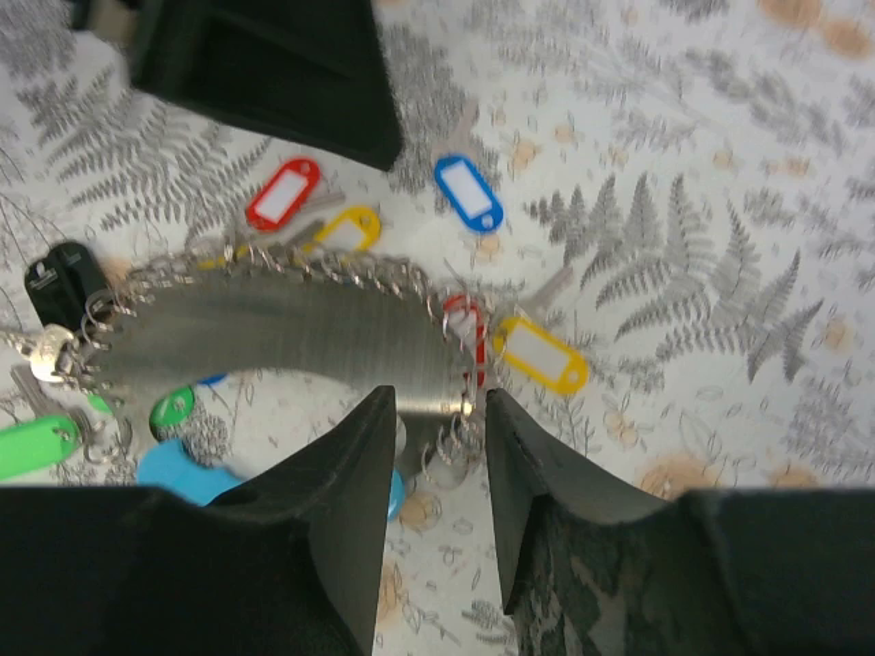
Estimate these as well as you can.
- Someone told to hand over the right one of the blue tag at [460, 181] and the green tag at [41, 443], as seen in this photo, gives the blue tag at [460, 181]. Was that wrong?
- no
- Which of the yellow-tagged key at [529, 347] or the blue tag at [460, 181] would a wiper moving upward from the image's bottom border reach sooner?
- the yellow-tagged key
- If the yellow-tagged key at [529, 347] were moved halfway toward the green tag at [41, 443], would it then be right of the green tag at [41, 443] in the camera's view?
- yes
